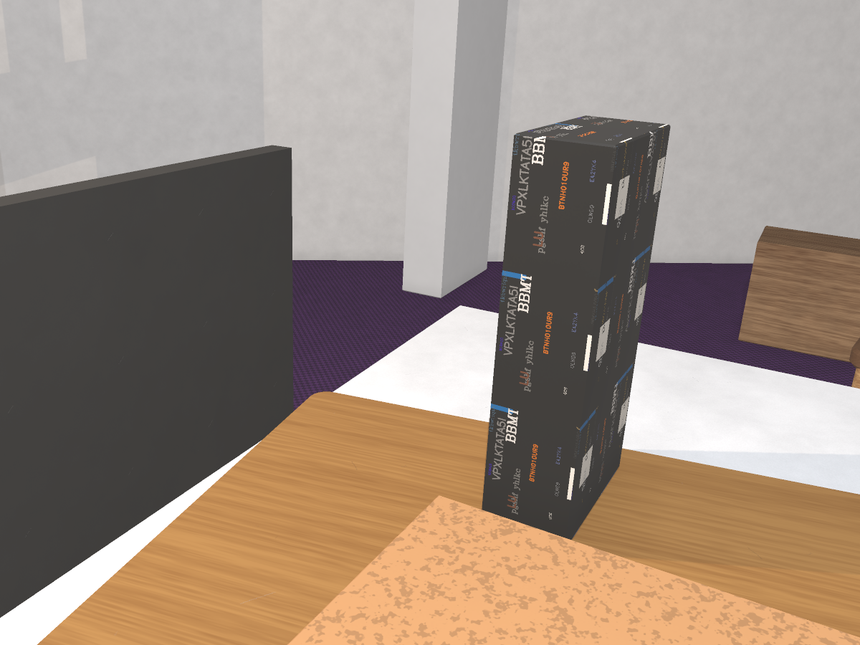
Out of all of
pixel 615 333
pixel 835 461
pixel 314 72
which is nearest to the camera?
pixel 615 333

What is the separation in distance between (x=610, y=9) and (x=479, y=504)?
304.7 cm

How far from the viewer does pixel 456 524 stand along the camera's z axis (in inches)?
11.35

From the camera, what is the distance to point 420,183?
2.813 m

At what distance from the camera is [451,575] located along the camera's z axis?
0.262 meters

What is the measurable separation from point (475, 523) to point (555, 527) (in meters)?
0.082

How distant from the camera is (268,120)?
10.025 feet

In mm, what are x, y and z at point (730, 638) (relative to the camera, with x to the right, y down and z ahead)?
(87, 92, 241)

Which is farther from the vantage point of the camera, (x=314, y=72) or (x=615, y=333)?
(x=314, y=72)

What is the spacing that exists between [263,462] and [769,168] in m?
3.413

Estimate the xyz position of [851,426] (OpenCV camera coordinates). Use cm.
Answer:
(24.9, 6.1, 49.3)

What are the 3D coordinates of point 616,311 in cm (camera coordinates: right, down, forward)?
(7.9, -0.5, 35.4)

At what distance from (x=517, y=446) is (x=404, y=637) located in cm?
13.5

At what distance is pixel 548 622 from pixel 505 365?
4.94 inches

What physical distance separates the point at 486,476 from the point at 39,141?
3.042m

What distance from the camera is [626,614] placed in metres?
0.249

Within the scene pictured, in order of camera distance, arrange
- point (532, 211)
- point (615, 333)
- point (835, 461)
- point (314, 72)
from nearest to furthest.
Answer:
point (532, 211) < point (615, 333) < point (835, 461) < point (314, 72)

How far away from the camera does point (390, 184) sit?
3208mm

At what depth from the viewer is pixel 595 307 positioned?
0.322 metres

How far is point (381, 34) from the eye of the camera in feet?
9.870

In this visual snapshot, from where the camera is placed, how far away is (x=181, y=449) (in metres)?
0.647

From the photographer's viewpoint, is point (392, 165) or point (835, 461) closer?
point (835, 461)

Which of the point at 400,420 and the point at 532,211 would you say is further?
the point at 400,420
